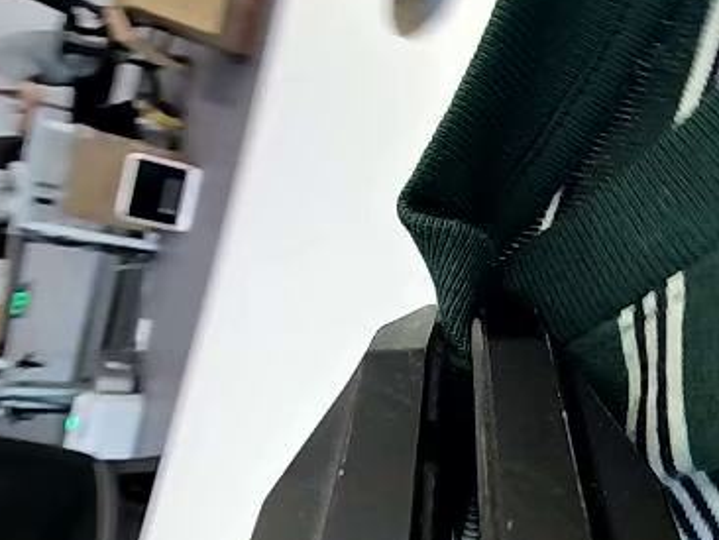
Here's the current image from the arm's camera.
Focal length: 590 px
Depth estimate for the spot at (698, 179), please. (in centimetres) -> 8.0
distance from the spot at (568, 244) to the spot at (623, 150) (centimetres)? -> 2.0
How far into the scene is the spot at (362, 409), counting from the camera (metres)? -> 0.068
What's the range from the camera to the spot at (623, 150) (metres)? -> 0.091
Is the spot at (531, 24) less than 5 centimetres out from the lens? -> No
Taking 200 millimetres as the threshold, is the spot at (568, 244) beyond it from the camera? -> No
